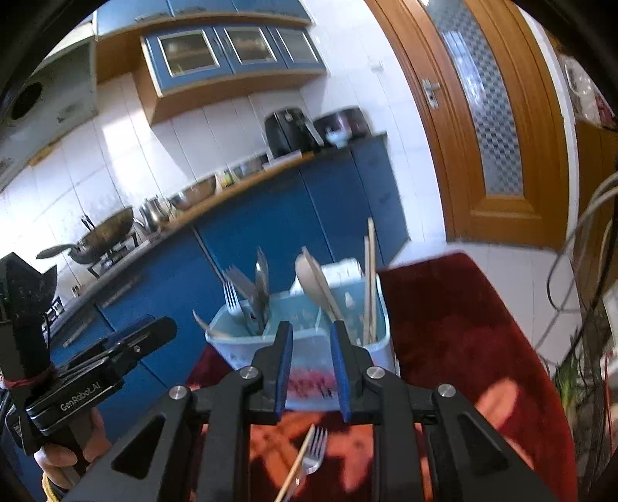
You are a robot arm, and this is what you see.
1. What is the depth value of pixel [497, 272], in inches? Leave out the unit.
39.2
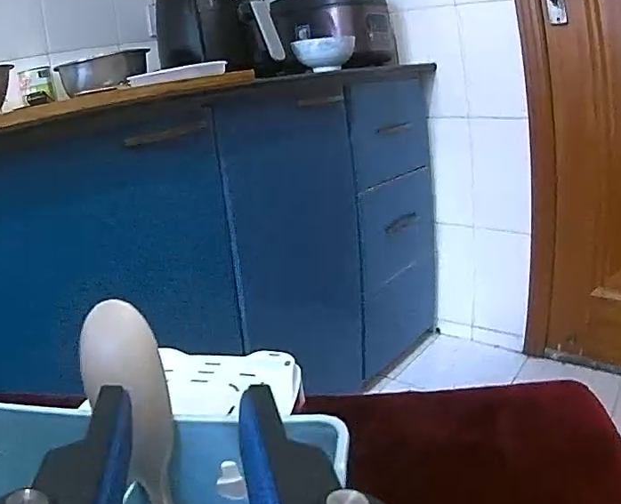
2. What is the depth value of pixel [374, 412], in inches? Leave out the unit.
15.1
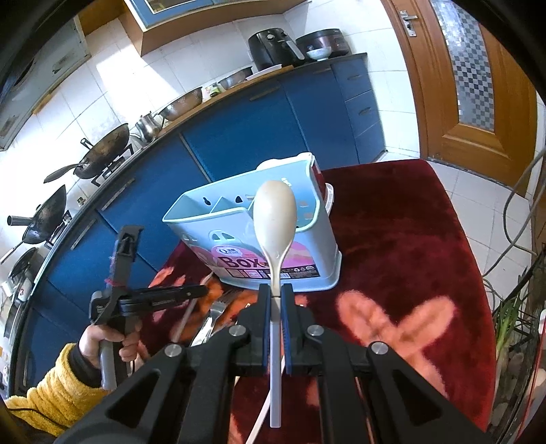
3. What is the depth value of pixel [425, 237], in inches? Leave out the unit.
8.9
